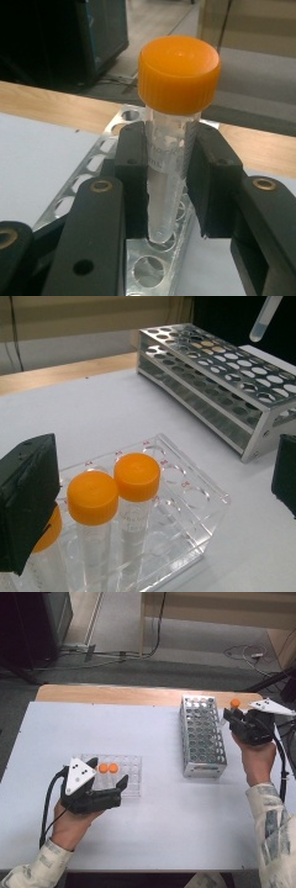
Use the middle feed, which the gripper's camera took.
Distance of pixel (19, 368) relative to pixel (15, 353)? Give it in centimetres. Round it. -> 9
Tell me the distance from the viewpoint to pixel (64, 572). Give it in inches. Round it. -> 5
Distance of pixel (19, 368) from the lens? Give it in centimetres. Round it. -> 151
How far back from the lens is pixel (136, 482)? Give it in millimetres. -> 112
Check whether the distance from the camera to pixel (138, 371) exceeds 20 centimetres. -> Yes.
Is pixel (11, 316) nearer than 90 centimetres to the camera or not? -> No.
